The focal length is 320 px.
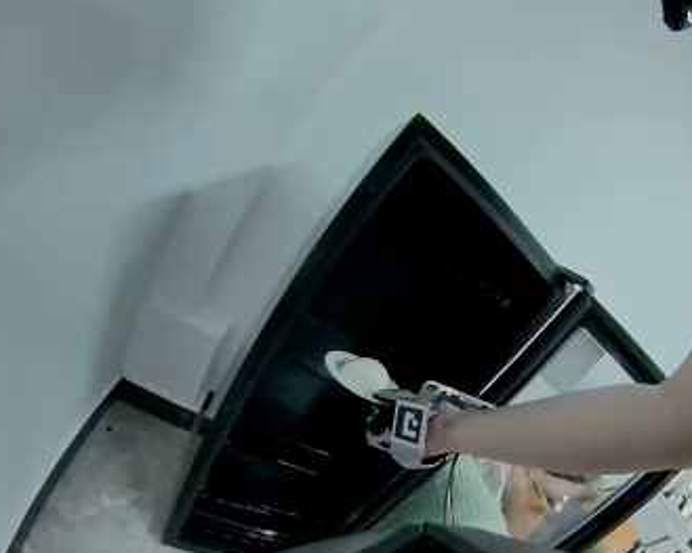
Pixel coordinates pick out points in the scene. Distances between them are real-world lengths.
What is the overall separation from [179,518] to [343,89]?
106.1cm

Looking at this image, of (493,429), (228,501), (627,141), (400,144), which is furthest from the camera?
(627,141)

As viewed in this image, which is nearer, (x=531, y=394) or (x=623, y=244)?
(x=531, y=394)

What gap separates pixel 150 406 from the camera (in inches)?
35.47

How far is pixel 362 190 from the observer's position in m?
0.405

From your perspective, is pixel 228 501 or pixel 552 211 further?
pixel 552 211

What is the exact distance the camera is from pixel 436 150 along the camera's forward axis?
0.383 m

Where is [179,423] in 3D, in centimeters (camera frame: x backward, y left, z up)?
(-91.6, 55.1, -43.3)

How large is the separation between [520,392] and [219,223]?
0.799 m

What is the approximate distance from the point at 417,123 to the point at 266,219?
55.6cm

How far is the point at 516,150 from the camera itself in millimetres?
853

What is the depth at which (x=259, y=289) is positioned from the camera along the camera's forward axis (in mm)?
902

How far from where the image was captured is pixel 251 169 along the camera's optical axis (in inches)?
32.34

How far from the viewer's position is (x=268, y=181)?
0.833 meters

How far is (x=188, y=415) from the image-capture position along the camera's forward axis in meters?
0.916

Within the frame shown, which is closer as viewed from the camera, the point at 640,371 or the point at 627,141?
the point at 640,371

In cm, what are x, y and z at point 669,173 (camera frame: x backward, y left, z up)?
(-86.6, -118.6, 50.1)

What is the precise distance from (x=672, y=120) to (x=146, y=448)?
210.0cm

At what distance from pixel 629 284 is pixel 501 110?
845 millimetres

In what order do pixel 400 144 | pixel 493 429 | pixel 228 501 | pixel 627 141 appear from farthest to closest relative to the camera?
pixel 627 141, pixel 228 501, pixel 400 144, pixel 493 429

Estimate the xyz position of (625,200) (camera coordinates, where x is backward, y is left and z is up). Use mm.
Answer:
(-894, -960, 340)

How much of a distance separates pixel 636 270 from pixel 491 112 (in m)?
0.845

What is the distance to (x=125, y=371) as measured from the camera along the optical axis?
880mm
